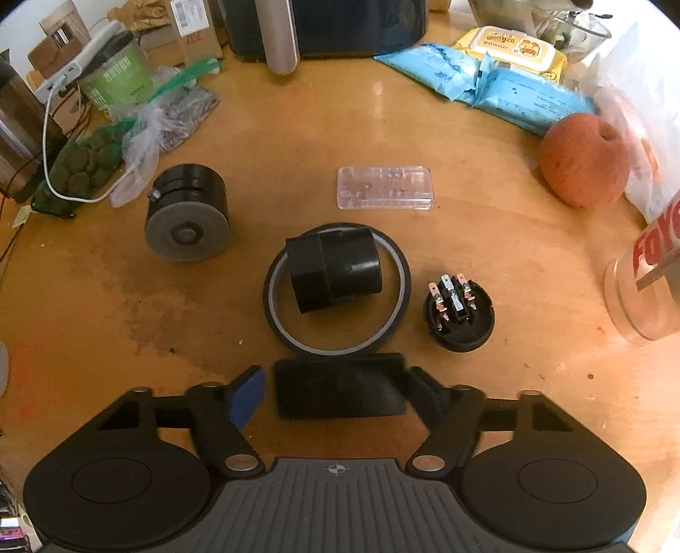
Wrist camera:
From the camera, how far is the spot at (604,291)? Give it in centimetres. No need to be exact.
Approximately 17 cm.

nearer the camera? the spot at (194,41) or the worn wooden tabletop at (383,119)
The worn wooden tabletop at (383,119) is closer.

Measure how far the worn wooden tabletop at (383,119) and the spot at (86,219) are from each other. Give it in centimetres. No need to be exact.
Straight line: 32 cm.

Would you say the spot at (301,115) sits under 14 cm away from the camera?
Nope

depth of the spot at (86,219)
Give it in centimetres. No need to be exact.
Around 26 cm.

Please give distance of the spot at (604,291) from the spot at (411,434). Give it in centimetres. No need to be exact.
approx 18 cm

